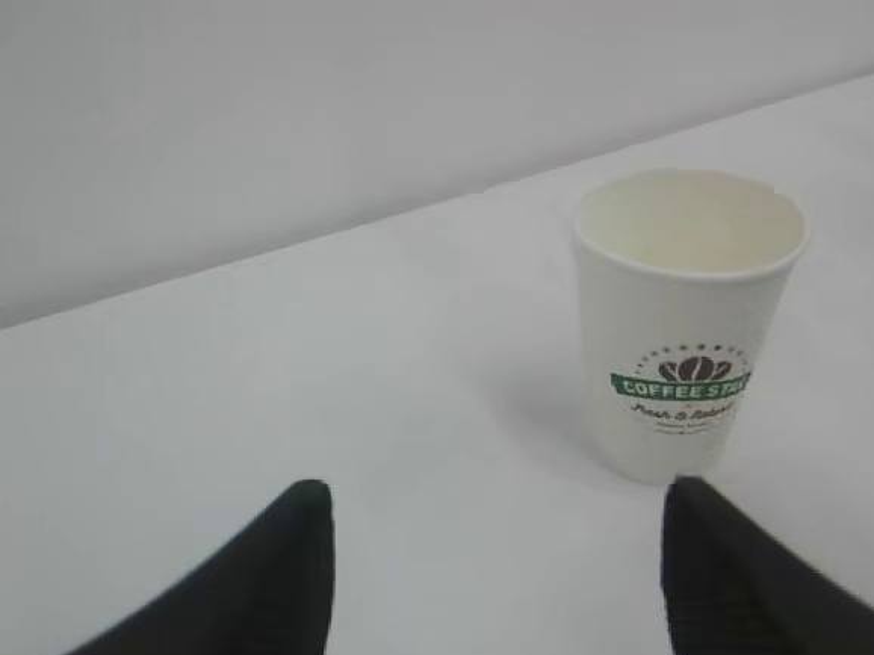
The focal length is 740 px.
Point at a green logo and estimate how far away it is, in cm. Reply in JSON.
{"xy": [681, 388], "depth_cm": 27.6}
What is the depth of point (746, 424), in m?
0.347
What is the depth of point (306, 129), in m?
0.475
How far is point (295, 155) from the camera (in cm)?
48.2
